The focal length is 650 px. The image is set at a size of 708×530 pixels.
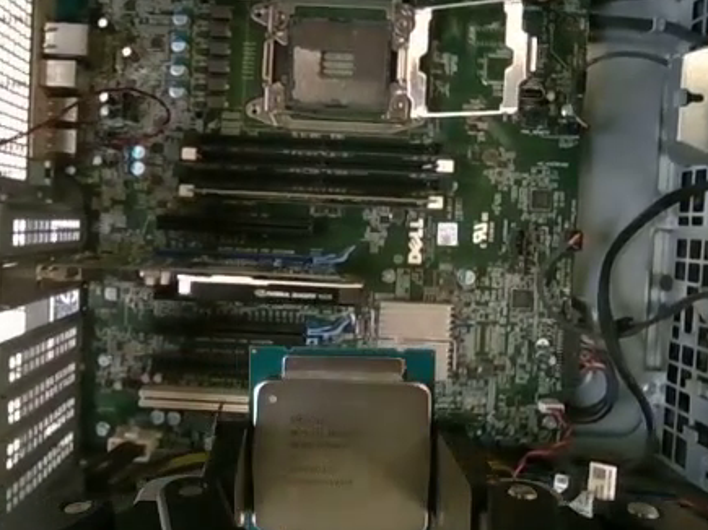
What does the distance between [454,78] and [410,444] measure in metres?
0.269

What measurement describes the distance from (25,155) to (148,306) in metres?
0.109

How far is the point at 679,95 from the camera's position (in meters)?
0.306

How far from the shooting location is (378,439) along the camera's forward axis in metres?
0.158

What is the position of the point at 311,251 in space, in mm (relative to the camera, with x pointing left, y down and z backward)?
(25, -8, -376)

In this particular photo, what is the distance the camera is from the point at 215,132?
1.199 ft

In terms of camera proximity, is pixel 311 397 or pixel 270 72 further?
pixel 270 72

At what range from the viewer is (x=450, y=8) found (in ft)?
1.224

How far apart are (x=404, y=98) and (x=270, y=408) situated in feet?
0.833

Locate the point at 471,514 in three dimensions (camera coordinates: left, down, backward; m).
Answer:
(-0.022, 0.048, -0.126)

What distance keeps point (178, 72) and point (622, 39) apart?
26.6cm

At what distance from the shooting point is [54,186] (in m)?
0.343

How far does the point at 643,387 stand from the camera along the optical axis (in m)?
0.412

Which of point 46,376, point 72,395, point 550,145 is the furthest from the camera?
point 550,145

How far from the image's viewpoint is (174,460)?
0.365m

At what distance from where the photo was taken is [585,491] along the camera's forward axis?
34.7cm

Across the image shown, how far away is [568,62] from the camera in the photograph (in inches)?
15.07

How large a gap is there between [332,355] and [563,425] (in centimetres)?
26.5

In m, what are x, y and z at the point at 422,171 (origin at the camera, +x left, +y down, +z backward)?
(-0.039, -0.054, -0.375)

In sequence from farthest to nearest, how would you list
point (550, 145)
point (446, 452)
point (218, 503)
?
point (550, 145), point (446, 452), point (218, 503)

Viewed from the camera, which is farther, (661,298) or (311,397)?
(661,298)

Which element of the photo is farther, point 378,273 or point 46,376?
point 378,273

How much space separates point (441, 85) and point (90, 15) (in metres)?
0.207
